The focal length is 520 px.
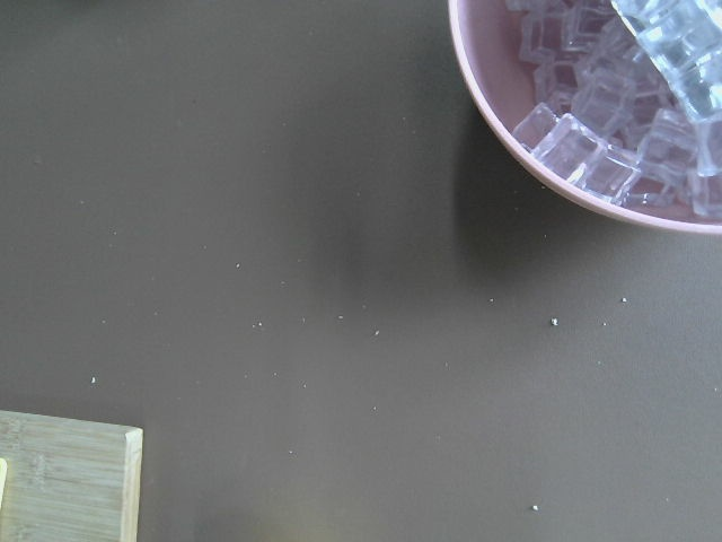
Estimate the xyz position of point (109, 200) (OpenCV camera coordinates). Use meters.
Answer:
(-0.172, -0.047, 0.355)

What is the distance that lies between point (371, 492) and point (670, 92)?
0.833 ft

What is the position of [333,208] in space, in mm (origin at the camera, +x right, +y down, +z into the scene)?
(-18, -38, 321)

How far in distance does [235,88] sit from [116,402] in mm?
220

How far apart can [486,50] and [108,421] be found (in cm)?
31.9

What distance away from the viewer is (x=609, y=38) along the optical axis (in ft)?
0.768

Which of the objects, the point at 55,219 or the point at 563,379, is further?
the point at 55,219

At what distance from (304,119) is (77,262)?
0.185 metres

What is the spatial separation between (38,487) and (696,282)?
16.06 inches

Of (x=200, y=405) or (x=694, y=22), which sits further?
(x=200, y=405)

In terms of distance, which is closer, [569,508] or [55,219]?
[569,508]

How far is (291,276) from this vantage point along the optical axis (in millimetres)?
323

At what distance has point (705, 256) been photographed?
274 mm

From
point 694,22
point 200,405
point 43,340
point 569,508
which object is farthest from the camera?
point 43,340

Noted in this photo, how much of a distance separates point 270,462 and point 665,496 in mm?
218

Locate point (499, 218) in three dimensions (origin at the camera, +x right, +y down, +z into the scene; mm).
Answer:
(78, -29, 299)

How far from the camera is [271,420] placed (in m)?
0.319

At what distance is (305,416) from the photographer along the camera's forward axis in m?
0.315

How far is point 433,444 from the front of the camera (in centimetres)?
29.7

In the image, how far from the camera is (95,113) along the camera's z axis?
0.363 metres

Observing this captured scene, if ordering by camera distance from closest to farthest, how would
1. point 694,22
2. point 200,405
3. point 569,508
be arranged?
1. point 694,22
2. point 569,508
3. point 200,405

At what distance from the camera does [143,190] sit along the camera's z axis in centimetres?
35.0

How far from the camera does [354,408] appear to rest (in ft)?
1.012
